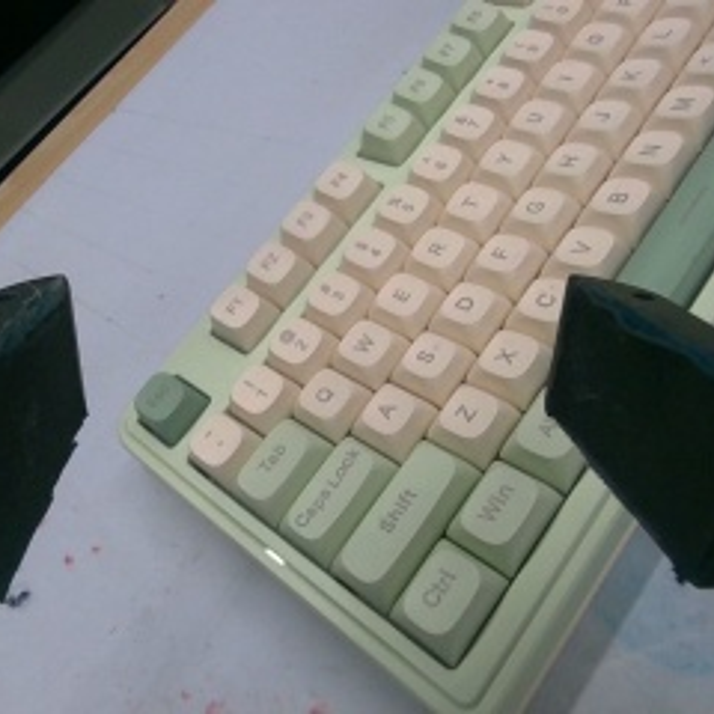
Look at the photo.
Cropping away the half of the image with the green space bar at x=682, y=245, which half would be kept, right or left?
left
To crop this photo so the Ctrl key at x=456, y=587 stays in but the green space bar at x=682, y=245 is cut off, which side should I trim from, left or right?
right
